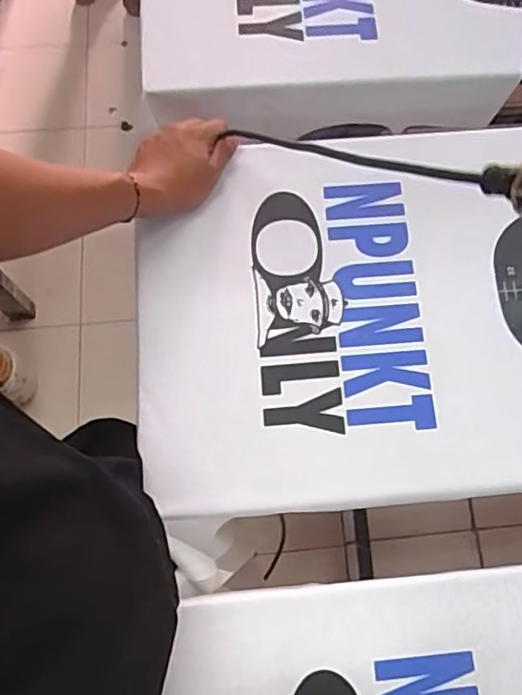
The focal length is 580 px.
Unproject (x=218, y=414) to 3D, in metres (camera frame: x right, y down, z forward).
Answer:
(-0.038, 0.067, 0.564)

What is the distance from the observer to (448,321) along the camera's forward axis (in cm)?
58.0

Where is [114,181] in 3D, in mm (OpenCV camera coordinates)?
(-126, -145, 558)

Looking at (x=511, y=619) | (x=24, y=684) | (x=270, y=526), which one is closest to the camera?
(x=24, y=684)

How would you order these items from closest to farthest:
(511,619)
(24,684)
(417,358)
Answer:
1. (24,684)
2. (511,619)
3. (417,358)

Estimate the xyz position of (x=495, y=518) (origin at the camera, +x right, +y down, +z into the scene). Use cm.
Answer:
(54.3, 39.7, 126.2)

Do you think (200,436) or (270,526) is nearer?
(200,436)

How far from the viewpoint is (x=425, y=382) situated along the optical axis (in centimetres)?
56.0

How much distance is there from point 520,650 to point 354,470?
0.686 feet

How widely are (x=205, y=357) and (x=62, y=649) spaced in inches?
12.85

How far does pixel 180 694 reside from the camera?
471mm

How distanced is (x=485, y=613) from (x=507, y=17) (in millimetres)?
698

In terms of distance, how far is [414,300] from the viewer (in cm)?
59.3

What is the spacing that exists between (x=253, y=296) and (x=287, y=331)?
56mm

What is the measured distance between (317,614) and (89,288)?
1.309 meters

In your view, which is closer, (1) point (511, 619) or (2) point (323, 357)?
(1) point (511, 619)

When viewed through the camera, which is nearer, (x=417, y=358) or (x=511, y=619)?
(x=511, y=619)

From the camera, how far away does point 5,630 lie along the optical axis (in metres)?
0.281

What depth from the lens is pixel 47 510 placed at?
13.40 inches

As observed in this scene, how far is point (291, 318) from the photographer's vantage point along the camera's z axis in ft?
1.963

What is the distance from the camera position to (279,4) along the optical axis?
2.495 ft

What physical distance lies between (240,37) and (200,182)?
25.4 centimetres

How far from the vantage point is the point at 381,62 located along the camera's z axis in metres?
0.728
